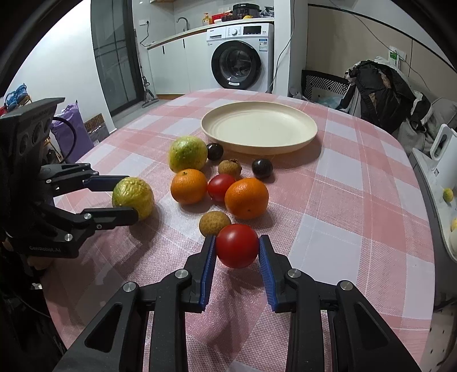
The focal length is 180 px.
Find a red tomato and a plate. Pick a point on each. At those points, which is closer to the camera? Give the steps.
Red tomato: pixel (237, 242), depth: about 10.5 cm
Plate: pixel (251, 127), depth: about 29.0 cm
Comparison: 10.5 < 29.0
Closer to the camera: red tomato
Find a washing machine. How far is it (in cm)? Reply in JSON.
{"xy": [242, 51], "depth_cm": 100.4}
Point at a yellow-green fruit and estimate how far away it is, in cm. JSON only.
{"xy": [132, 191], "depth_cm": 14.4}
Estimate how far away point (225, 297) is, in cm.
11.9
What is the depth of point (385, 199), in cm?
17.1
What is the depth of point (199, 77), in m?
1.47
